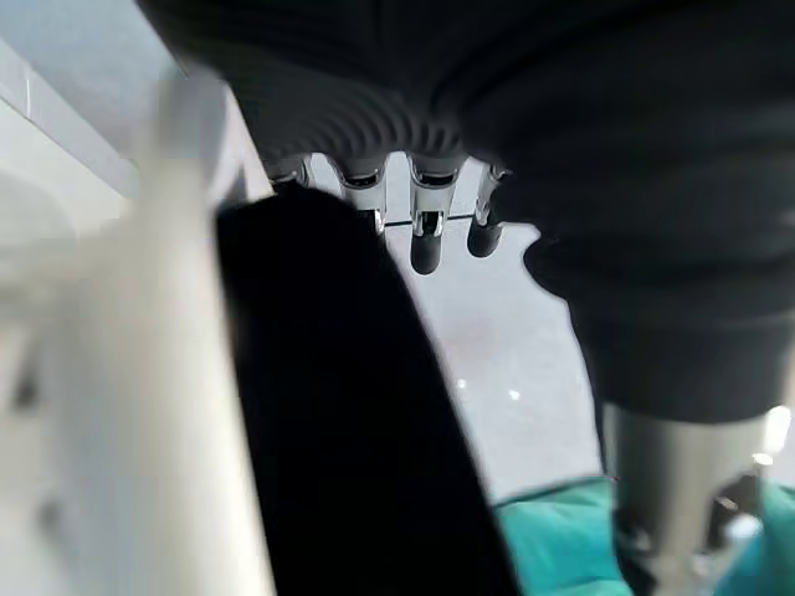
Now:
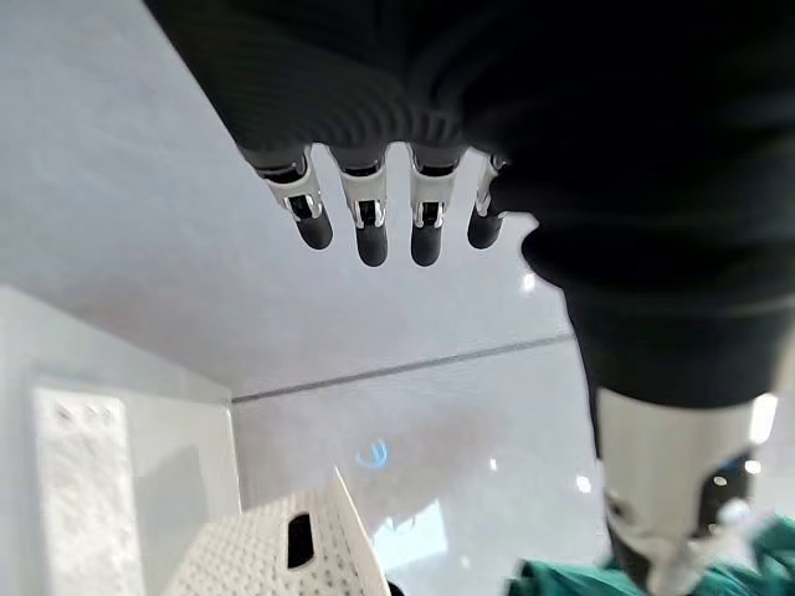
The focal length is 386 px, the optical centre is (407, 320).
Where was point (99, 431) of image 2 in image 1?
out of view
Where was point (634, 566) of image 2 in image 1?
on the gripper
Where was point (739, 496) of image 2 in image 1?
on the gripper
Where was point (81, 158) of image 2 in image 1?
out of view
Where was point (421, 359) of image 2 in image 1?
hidden
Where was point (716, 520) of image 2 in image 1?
on the gripper
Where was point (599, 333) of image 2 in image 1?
on the gripper
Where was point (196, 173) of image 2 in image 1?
out of view
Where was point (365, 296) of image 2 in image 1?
hidden
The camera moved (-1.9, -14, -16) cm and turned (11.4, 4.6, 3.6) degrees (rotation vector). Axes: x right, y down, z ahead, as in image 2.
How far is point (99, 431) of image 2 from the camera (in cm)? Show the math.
In image 1: out of view, so can't triangulate
Depth ≈ 22.8 cm
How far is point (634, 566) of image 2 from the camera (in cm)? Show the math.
In image 1: it moves with the camera, so can't triangulate
Depth ≈ 8.7 cm
